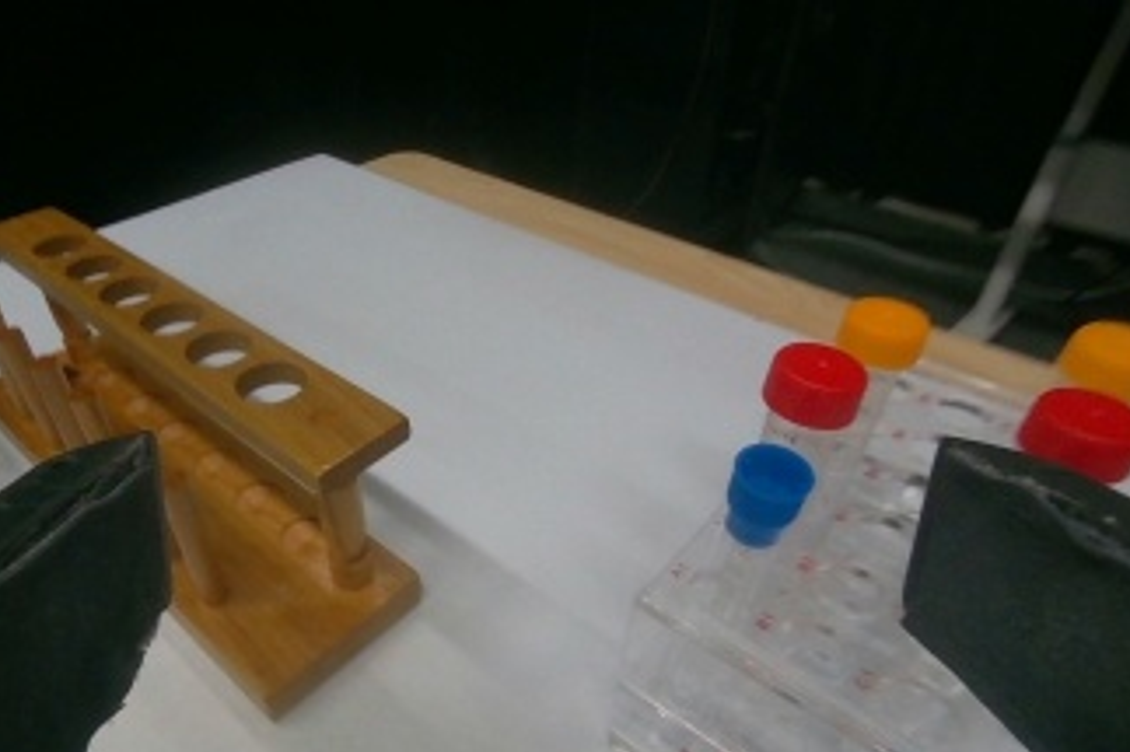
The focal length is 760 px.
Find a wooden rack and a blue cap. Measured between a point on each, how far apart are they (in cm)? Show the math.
Wooden rack: at (274, 435), depth: about 22.2 cm
Blue cap: at (771, 487), depth: about 15.7 cm
Difference in the image plane: about 11.9 cm
Depth difference = 22.2 - 15.7 = 6.5 cm
Total distance = sqrt(difference in the image plane^2 + depth difference^2) = sqrt(11.9^2 + 6.5^2) = 13.6 cm
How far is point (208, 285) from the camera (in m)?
0.47
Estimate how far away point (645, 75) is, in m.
1.49
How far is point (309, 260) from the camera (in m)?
0.50
